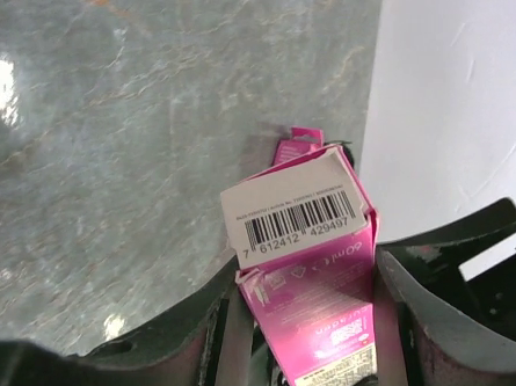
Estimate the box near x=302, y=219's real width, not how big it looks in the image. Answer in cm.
3.6 cm
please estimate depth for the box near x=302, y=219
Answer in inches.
4.7 in
